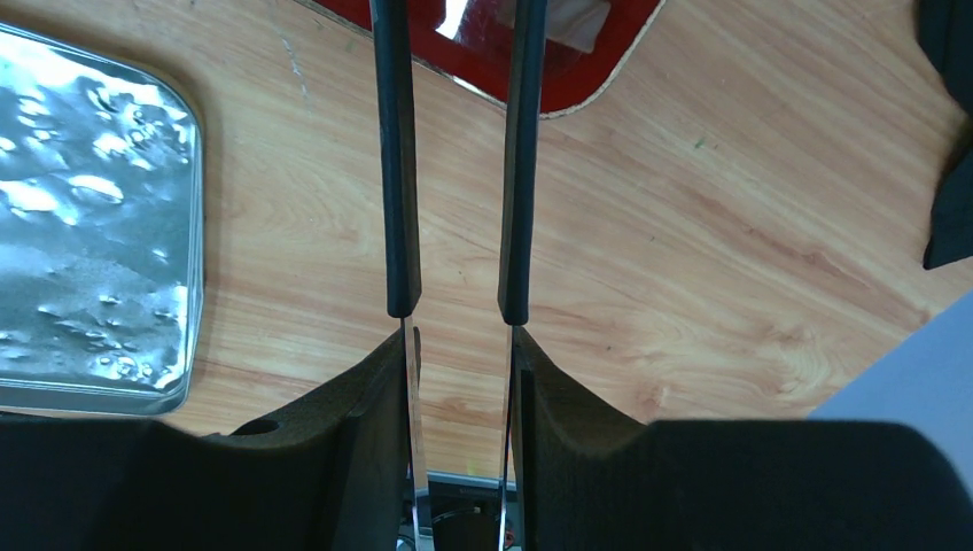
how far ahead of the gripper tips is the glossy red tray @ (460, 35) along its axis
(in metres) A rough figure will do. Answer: 0.10
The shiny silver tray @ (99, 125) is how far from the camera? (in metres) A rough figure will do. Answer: 0.18
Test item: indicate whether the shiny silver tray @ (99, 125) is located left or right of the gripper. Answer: left
